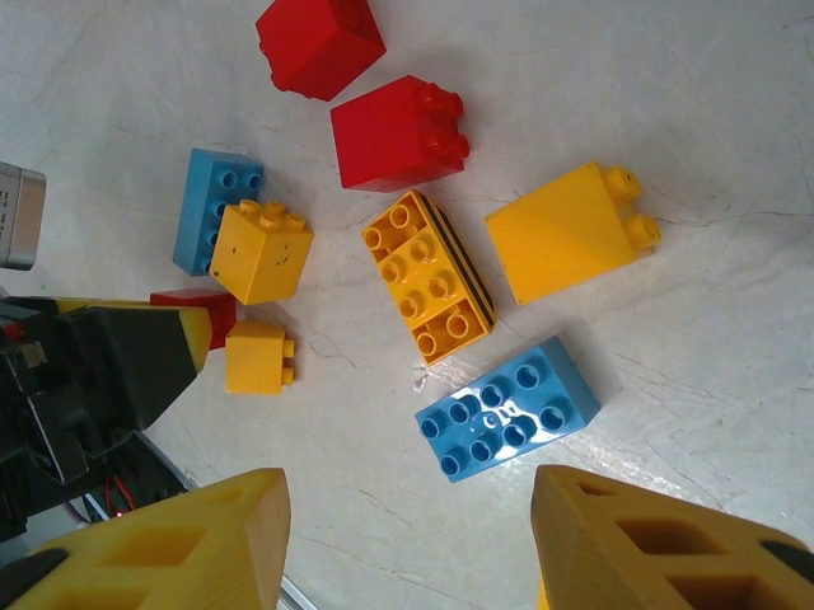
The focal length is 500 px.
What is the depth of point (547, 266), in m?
0.154
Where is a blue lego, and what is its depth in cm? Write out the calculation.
Pixel: (509, 407)
Edge pixels: (436, 457), (579, 374)
Size in pixels = sqrt((579 - 436)^2 + (457 - 374)^2) = 165 px
Physical size ≈ 6.6 cm
Depth = focal length * physical size / size in pixels = 500 * 6.6 / 165 = 20.0 cm
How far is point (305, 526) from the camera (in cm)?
28.6
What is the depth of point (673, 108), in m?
0.156
